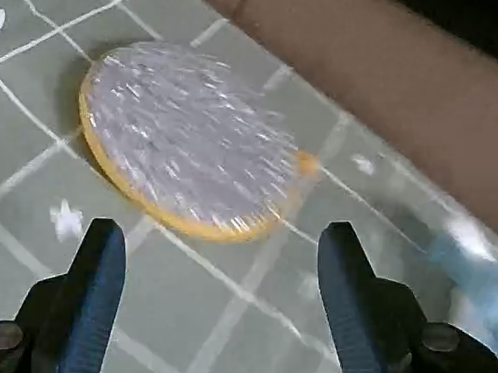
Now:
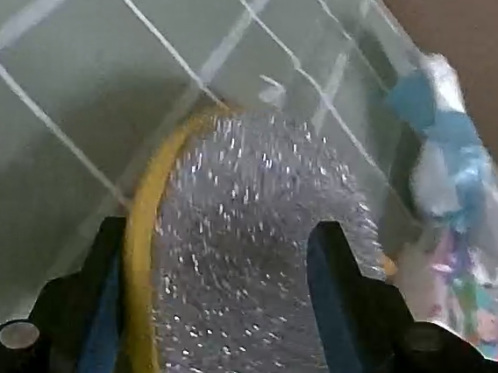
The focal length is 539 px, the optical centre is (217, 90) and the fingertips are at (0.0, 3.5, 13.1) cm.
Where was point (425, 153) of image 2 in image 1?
[454, 299]
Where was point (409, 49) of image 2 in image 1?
[446, 207]
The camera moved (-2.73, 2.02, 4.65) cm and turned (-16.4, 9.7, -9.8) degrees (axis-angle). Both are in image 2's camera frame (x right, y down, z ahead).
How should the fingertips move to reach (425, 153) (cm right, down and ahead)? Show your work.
Match in image 1: (454, 299)
Lens distortion: too large to triangulate
Estimated depth ≈ 22.2 cm
Right of the camera ≈ 9.1 cm
Down from the camera ≈ 2.8 cm
Offset = (right, down, depth) − fingertips = (9.1, 2.8, 22.2) − (0.0, 3.5, 13.1) = (9.1, -0.7, 9.1) cm
Is that point where the fingertips would close? no
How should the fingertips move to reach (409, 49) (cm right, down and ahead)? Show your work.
Match in image 1: (446, 207)
Lens distortion: too large to triangulate
Estimated depth ≈ 29.2 cm
Right of the camera ≈ 11.0 cm
Down from the camera ≈ -2.3 cm
Offset = (right, down, depth) − fingertips = (11.0, -2.3, 29.2) − (0.0, 3.5, 13.1) = (11.0, -5.8, 16.1) cm
Is that point where the fingertips would close? no
